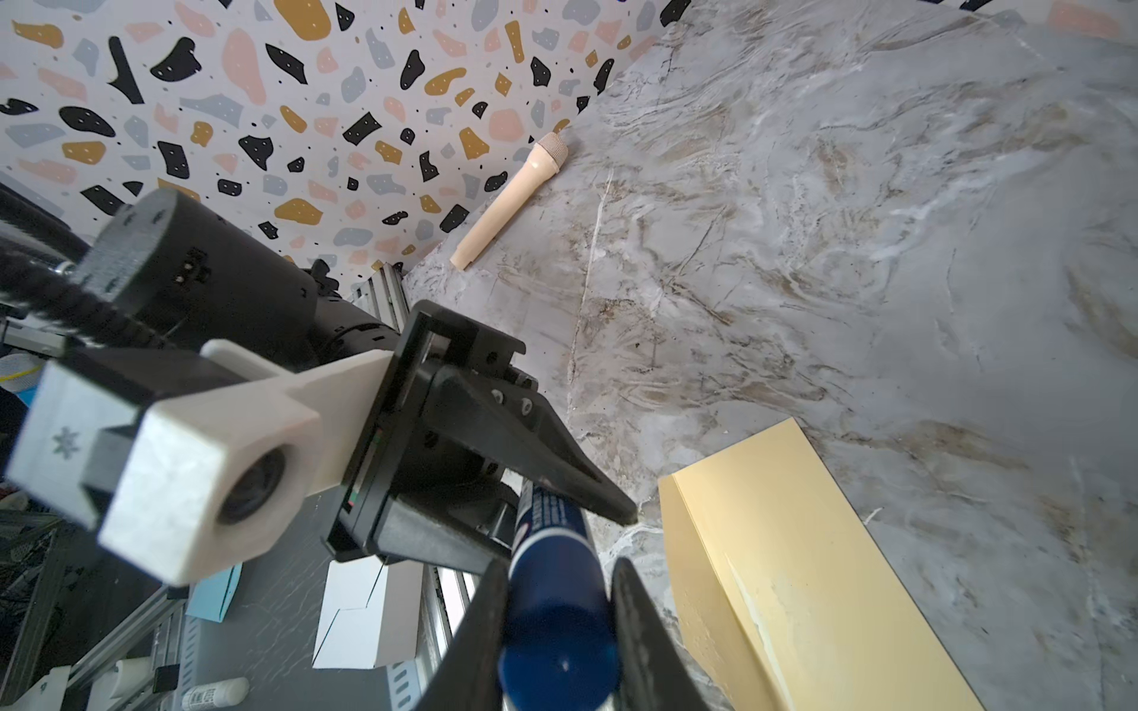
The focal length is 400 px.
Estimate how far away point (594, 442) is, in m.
0.407
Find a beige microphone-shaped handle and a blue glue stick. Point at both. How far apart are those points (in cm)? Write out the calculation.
Beige microphone-shaped handle: at (539, 169), depth ~ 58.4 cm
Blue glue stick: at (559, 665), depth ~ 7.5 cm
Difference in the image plane ~ 30.5 cm
Depth difference = 58.4 - 7.5 = 50.9 cm
Total distance = sqrt(difference in the image plane**2 + depth difference**2) = sqrt(30.5**2 + 50.9**2) = 59.3 cm
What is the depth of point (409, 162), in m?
0.653
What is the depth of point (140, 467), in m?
0.076
